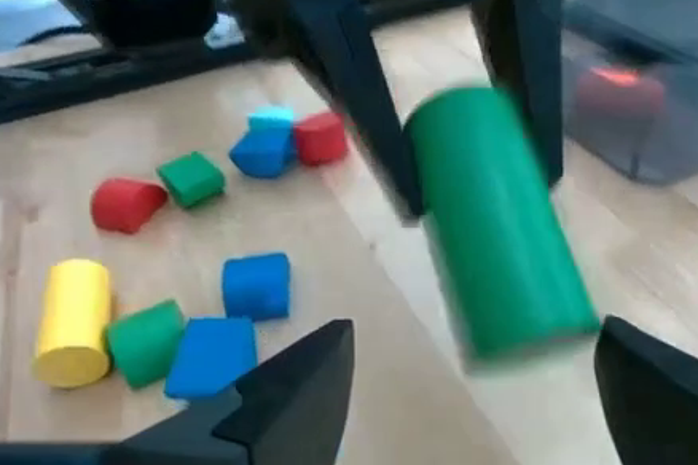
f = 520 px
- If the green cylinder seen at [518, 293] and the red block seen at [128, 199] swapped places, would the green cylinder seen at [518, 293] end up farther from the camera than it is now?
A: yes
B: no
- A
- If you slide a sheet of paper down over the printed photo from its top edge, which of the red block seen at [128, 199] or the green cylinder seen at [518, 293] gets hidden first?
A: the green cylinder
B: the red block
- B
- Suppose two copies of the green block seen at [142, 335] slid sideways at the same speed in opposite directions. Which way, left or right, is the one that exits the photo first going?
A: right
B: left
- B
- A cursor meant for the green cylinder seen at [518, 293] was placed on the green block seen at [142, 335] by mistake. Which direction, as seen in this photo, corrects it: left or right?
A: left
B: right
- B
- A caption banner slides in from one edge of the photo. From which edge, bottom or top, must it come to cover the red block seen at [128, 199] before the green cylinder seen at [518, 293]?
A: top
B: bottom
- A
- If the only one of the green cylinder seen at [518, 293] and the green block seen at [142, 335] left unmoved is the one nearest the lens, is the green cylinder seen at [518, 293] left unmoved?
A: no
B: yes
- B
